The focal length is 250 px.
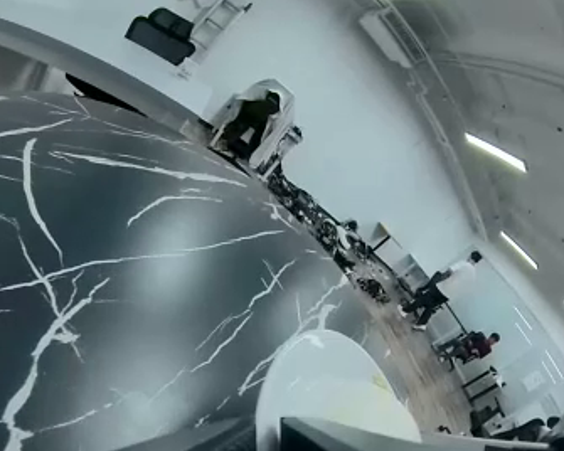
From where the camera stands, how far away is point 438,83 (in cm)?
377.2

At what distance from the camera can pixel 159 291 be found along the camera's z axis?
18.6 cm

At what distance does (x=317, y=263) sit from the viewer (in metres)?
0.504

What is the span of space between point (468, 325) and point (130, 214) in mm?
6208

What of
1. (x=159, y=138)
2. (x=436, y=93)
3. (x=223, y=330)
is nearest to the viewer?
(x=223, y=330)

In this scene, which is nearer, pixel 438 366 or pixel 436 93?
pixel 438 366

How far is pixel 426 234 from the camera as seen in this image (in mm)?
5930

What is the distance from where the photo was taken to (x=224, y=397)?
14.8cm

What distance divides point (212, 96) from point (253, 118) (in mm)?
1803

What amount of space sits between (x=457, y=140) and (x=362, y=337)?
213.74 inches

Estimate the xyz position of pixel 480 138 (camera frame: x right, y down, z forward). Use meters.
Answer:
(3.028, -1.494, 3.478)

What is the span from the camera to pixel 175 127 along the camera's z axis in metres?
0.633

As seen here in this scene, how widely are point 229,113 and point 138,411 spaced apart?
2835 millimetres

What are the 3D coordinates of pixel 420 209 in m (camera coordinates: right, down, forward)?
(3.117, -0.467, 5.548)

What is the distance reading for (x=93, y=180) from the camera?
233 millimetres

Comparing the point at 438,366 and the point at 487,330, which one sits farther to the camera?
the point at 487,330

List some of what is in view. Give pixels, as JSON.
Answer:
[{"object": "plate", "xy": [324, 413]}]

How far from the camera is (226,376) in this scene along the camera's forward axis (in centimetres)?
16.5
